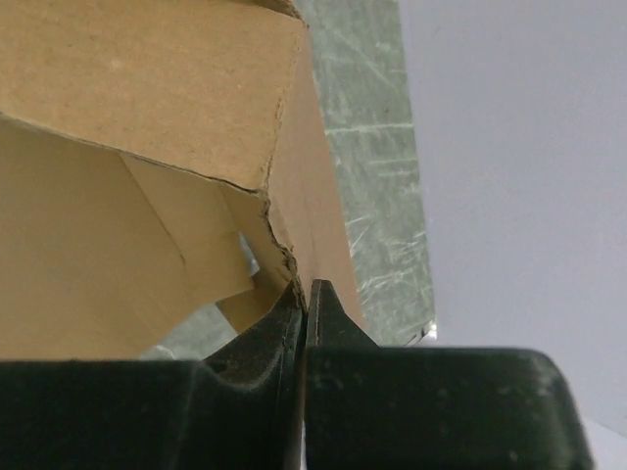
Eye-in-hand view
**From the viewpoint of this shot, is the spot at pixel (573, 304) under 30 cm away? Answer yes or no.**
No

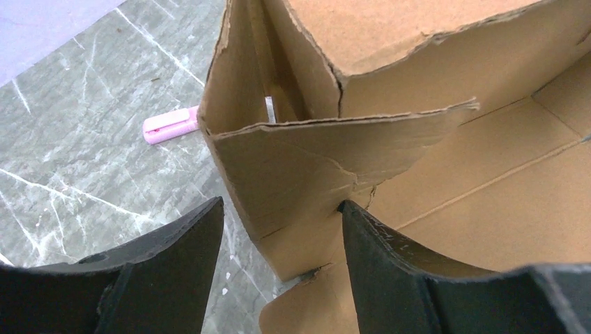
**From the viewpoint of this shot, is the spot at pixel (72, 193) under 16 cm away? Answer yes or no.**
No

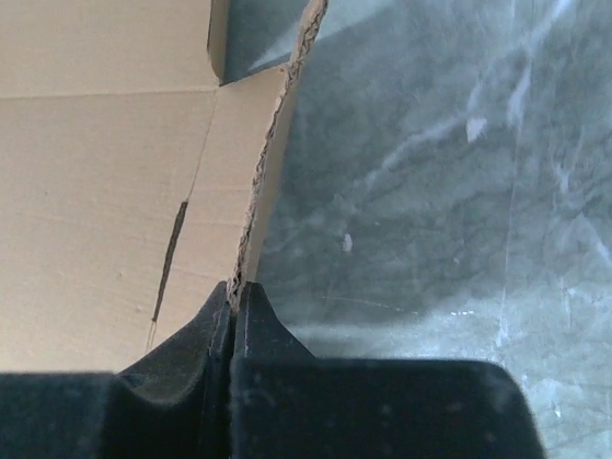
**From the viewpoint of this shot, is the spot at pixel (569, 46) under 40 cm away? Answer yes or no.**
Yes

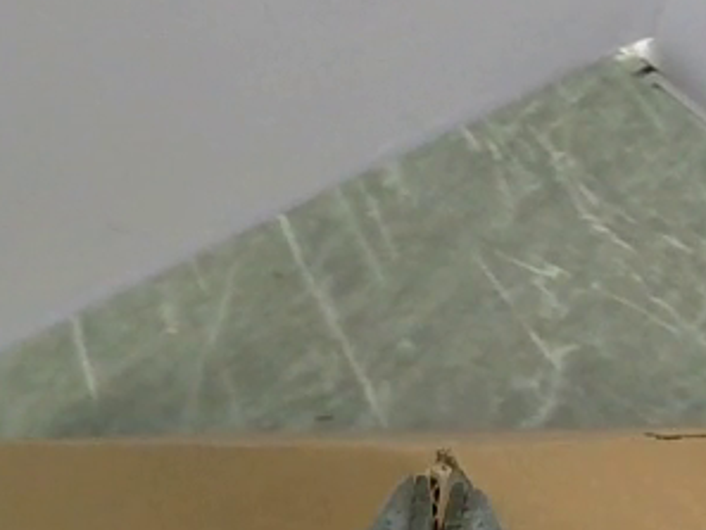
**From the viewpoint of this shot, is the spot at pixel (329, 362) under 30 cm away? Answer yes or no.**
No

